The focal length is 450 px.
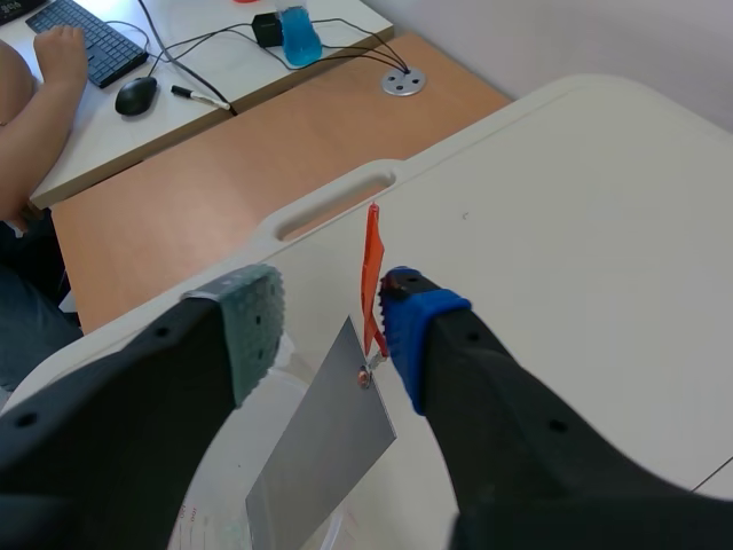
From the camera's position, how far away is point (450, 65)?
76.0 cm

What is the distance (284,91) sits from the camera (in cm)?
80.0

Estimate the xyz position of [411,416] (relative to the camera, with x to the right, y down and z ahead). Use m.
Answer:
(0.021, 0.080, 0.249)

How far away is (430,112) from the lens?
0.709m

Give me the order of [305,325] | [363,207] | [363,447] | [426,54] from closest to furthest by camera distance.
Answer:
[363,447] → [305,325] → [363,207] → [426,54]

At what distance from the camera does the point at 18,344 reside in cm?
79.8

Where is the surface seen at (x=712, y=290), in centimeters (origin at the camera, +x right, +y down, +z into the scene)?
(20.2, 1.1, 26.3)

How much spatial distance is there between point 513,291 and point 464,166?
111mm

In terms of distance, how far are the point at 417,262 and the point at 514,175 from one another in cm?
10.3

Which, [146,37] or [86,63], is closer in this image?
[86,63]

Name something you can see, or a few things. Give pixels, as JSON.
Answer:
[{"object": "orange handle", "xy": [371, 269]}, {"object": "metal plate", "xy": [328, 431]}]

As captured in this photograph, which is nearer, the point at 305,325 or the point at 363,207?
the point at 305,325

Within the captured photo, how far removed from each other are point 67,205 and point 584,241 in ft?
2.454

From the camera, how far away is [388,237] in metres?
0.315

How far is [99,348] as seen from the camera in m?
0.291

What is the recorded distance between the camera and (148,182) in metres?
0.703

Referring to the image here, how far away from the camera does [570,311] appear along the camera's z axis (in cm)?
26.9

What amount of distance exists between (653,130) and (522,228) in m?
0.140
